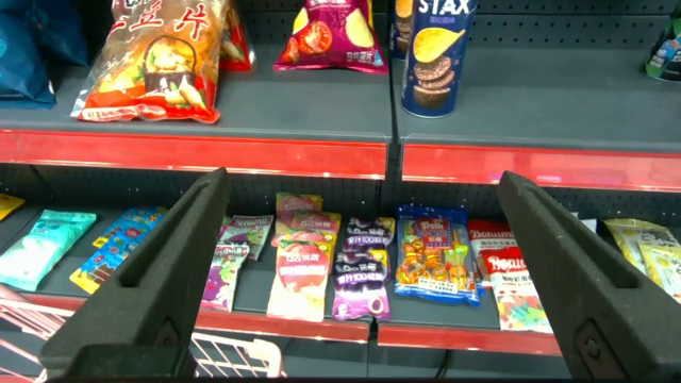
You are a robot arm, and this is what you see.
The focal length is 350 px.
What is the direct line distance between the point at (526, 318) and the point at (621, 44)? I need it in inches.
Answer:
19.7 in
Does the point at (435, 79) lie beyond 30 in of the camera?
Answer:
nope
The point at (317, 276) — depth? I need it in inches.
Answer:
27.6 in
